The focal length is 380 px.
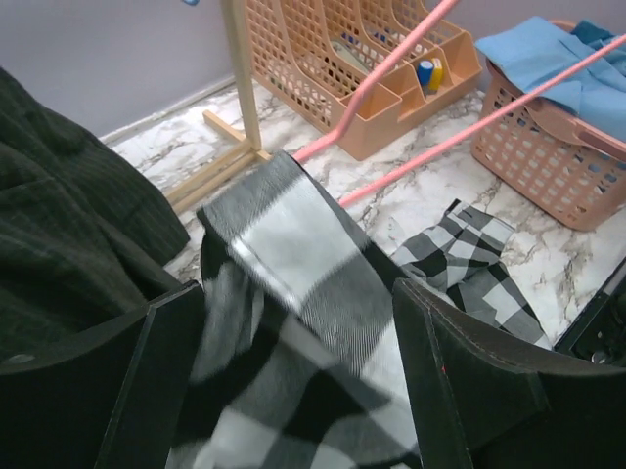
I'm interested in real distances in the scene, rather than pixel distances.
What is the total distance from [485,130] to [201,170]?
0.448 metres

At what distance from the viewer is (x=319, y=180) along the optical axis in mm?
629

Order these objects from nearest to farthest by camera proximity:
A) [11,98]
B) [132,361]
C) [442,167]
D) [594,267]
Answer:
[132,361], [11,98], [594,267], [442,167]

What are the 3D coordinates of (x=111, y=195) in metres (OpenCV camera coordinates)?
(-0.267, -0.057, 0.496)

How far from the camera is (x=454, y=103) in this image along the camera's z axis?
0.741 m

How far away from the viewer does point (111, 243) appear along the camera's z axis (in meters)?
0.325

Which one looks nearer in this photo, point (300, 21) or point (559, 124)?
point (559, 124)

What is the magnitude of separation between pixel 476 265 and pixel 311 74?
0.501m

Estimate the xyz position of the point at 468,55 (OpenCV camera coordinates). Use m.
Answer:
(0.295, -0.360, 0.741)

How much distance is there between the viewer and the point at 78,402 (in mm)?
69

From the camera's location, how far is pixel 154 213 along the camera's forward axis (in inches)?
21.06

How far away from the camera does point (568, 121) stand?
0.468 meters

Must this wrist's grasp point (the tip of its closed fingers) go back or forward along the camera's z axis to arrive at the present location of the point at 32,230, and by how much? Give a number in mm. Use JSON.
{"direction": "forward", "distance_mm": 62}

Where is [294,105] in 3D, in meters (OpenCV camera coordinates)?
(-0.041, -0.252, 0.716)

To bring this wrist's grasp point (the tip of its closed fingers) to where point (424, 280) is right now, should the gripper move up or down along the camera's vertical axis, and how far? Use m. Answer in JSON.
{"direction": "down", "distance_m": 0.030}

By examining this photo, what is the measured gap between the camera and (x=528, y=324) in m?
0.464

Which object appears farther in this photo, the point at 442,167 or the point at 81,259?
the point at 442,167

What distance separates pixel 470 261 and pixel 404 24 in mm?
596

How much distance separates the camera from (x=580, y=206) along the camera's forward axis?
53.4cm

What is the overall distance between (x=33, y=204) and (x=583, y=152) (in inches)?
22.68

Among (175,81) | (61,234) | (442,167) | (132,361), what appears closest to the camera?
(132,361)

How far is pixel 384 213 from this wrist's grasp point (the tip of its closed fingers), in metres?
0.462

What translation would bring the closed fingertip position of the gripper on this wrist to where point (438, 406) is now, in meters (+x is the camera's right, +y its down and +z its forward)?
(0.038, 0.024, -0.052)

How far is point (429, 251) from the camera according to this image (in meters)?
0.519

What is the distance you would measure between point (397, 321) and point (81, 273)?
19.0cm

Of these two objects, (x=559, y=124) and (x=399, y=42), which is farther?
(x=399, y=42)

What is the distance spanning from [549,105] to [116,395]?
0.557 meters
